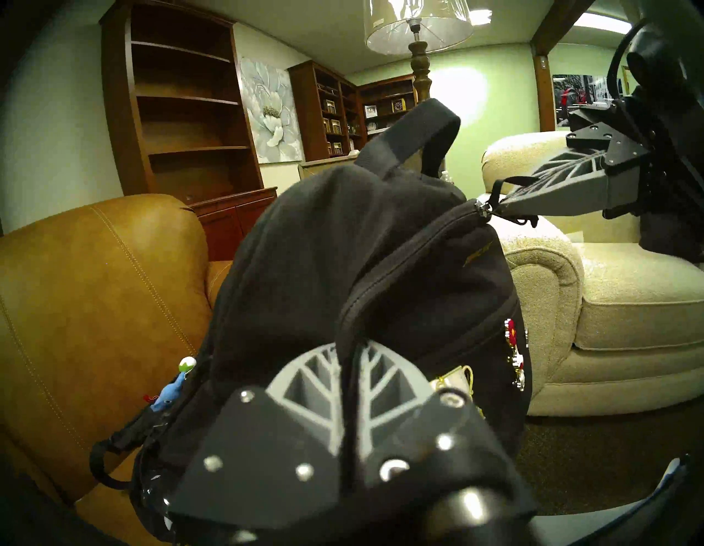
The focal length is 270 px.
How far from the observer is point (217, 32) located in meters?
1.604

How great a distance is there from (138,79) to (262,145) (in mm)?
1219

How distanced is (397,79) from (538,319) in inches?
175.25

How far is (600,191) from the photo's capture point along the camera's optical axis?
0.125 m

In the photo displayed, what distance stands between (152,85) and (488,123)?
4.323 metres

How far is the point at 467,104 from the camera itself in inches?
150.19

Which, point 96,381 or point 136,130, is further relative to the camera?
point 136,130

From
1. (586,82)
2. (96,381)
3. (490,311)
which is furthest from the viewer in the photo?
(586,82)

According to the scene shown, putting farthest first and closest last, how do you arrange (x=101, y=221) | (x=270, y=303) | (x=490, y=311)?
(x=101, y=221) > (x=490, y=311) > (x=270, y=303)

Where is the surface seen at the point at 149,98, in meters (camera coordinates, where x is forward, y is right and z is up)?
(1.211, -1.092, 0.940)

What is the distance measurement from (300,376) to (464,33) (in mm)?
1174

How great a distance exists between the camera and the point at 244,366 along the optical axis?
12.7cm

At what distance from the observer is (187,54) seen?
138.7 centimetres

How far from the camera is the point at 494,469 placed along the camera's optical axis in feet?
0.159

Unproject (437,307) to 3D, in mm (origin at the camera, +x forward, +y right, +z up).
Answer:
(141, 47, -19)

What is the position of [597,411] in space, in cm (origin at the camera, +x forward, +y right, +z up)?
(65.9, 76.7, -43.3)

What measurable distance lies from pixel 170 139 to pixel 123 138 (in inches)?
16.52

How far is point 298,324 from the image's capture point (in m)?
0.119

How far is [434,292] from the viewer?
140 mm

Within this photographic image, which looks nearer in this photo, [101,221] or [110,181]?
[101,221]

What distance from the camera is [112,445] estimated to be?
246 mm

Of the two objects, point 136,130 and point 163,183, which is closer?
point 136,130

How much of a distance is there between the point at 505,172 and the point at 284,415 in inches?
54.61
